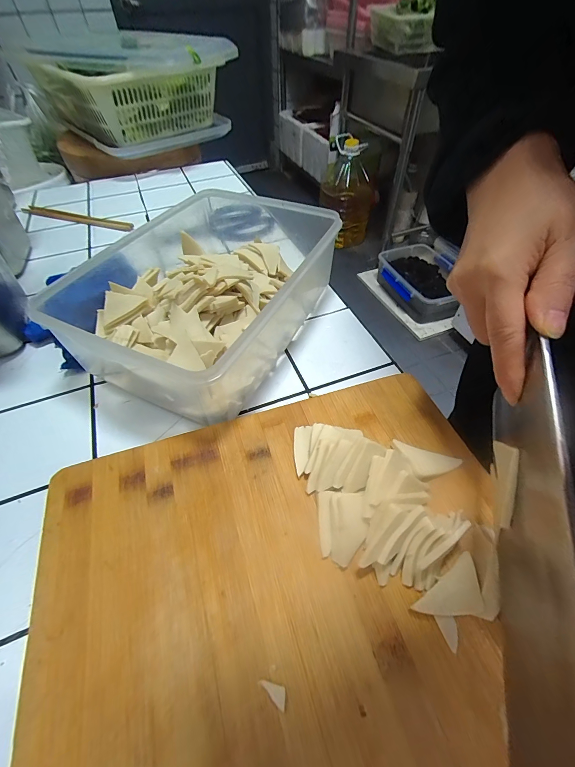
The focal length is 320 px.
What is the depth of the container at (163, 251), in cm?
34.7
